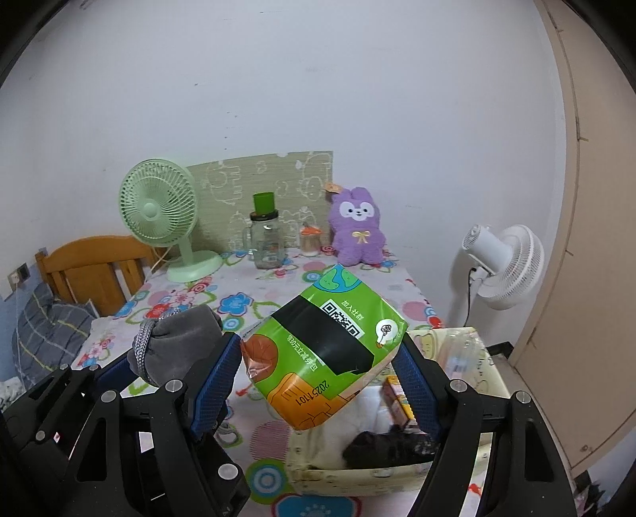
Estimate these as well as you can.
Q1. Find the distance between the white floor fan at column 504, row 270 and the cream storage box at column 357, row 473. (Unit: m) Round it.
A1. 0.72 meters

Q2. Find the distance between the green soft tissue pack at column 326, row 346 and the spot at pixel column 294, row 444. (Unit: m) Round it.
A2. 0.11 meters

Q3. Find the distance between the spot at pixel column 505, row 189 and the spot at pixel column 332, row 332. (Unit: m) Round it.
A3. 0.95 meters

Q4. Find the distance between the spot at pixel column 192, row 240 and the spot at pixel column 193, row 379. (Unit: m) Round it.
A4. 0.75 meters

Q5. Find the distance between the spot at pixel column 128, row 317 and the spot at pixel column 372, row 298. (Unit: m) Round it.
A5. 0.57 meters

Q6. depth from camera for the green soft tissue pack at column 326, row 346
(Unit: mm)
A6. 100 millimeters

